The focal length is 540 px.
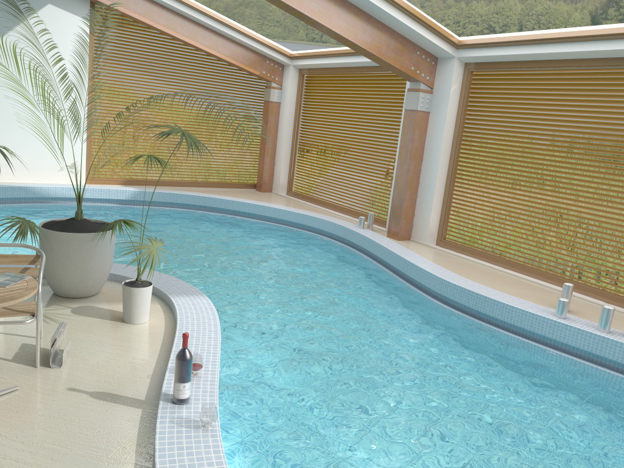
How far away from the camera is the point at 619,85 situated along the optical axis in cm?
690

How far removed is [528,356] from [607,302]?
2.07m

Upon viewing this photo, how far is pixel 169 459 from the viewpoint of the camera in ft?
8.94

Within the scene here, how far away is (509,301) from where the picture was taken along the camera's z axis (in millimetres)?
6139

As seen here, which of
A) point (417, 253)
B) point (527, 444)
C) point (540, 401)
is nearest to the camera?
point (527, 444)

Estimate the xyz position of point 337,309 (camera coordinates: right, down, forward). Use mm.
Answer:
(299, 870, 6245)

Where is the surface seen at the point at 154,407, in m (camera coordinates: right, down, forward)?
(-0.97, 1.07, 3.31)

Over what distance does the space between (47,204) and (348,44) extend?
641 centimetres

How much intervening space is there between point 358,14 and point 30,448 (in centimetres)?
690

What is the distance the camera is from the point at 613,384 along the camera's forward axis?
16.5 ft

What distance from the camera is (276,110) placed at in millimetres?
12991

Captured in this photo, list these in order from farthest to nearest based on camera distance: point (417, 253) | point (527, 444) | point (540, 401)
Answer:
1. point (417, 253)
2. point (540, 401)
3. point (527, 444)

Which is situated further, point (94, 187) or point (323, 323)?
point (94, 187)

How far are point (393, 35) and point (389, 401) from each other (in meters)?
5.90

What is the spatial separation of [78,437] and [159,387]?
68 centimetres

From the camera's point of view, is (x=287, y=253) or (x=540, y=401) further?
(x=287, y=253)

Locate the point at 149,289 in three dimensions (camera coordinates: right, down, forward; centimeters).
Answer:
(-136, 46, 453)

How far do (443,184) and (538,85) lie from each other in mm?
2068

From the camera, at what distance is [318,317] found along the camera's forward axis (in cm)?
592

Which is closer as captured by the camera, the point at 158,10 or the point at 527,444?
the point at 527,444

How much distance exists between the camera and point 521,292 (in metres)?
6.86

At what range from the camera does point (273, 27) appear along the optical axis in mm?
17566

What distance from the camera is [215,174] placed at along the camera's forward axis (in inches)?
738
